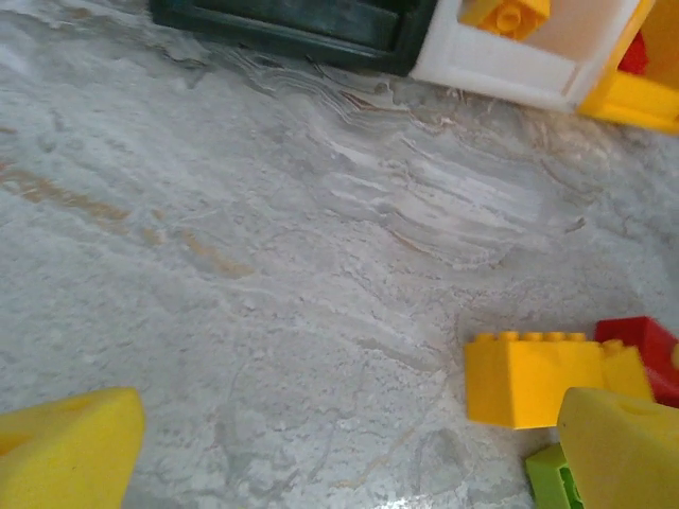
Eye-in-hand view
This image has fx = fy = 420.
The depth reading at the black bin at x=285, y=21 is 176 millimetres.
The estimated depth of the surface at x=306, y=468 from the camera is 171 millimetres.
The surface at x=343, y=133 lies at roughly 217 millimetres from the camera.
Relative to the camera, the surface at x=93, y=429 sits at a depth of 77 millimetres.
